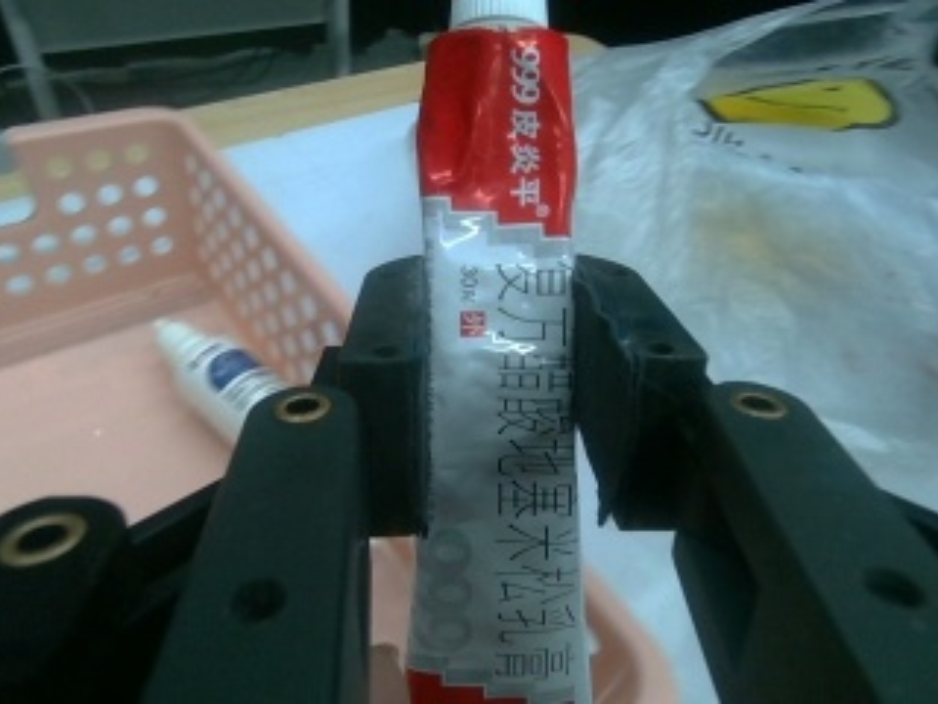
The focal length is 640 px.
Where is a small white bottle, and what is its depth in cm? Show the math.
Pixel: (212, 379)
Edges: (184, 394), (231, 342)
Size in the image = sqrt((231 - 184)^2 + (394 - 342)^2) = 70 px
Real size: about 2.6 cm
Distance = focal length * real size / size in the image = 640 * 2.6 / 70 = 23.8 cm
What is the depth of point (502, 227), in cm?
9.0
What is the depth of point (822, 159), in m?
0.464
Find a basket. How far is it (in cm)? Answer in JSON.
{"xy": [21, 265], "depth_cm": 26.5}
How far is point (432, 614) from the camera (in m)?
0.094
